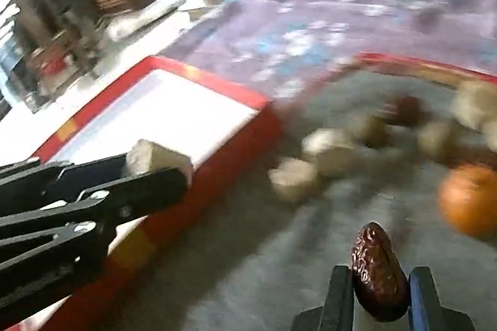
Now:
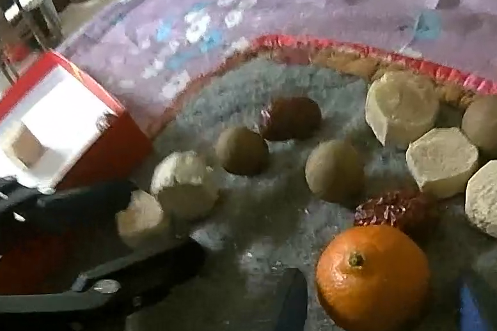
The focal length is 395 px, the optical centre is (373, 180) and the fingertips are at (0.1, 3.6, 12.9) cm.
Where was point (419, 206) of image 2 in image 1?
out of view
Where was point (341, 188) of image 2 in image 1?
[444, 153]
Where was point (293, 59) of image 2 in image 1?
[394, 71]
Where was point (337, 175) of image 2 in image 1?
[444, 142]
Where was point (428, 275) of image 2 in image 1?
out of view
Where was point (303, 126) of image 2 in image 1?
[411, 116]
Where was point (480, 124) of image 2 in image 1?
out of view
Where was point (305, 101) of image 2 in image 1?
[413, 99]
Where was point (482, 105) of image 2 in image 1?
out of view
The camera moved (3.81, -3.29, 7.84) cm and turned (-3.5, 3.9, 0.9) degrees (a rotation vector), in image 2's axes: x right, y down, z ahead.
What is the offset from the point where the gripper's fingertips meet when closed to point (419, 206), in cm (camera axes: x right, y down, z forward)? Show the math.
Same point in image 1: out of view, so can't triangulate
Estimated depth ≈ 13.3 cm
Right of the camera = (x - centre x) · depth / focal length = (419 - 373) · 13.3 / 395 = 1.5 cm
Down from the camera = (y - centre y) · depth / focal length = (206 - 180) · 13.3 / 395 = 0.9 cm
From the fingertips = (right, down, depth) - fingertips = (1.5, 0.9, 13.3) - (0.1, 3.6, 12.9) = (1.4, -2.7, 0.4) cm
Between the fingers? no
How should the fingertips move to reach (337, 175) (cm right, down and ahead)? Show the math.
Same point in image 1: (444, 142)
Lens distortion: small
Without the rotation = (444, 142) rotated by (3.5, -3.9, -0.9) degrees = (416, 117)
Parallax in x = 416 - 337 = 79 px
Pixels from centre = 416 - 373 = 43 px
Depth = (focal length · move right - pixels from centre · move ahead) / parallax = (395 · 3.81 - 43 · 7.84) / 79 = (1504.95 - 337.12) / 79 = 1167.83 / 79 = 14.8 cm
Right of the camera = (x - centre x) · depth / focal length = (337 - 373) · 14.8 / 395 = -1.3 cm
Down from the camera = (y - centre y) · depth / focal length = (175 - 180) · 14.8 / 395 = -0.2 cm
From the fingertips = (right, down, depth) - fingertips = (-1.3, -0.2, 14.8) - (0.1, 3.6, 12.9) = (-1.4, -3.8, 1.9) cm
Between the fingers? no
